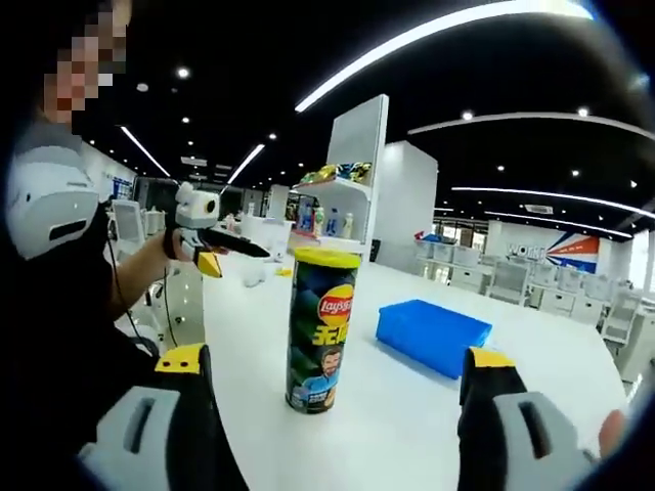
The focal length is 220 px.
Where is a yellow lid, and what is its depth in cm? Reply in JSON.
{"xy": [317, 256], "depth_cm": 20.3}
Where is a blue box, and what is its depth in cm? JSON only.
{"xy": [435, 335], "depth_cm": 34.5}
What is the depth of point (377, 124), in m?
1.396
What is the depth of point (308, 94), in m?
2.146
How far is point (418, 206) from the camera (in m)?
3.349
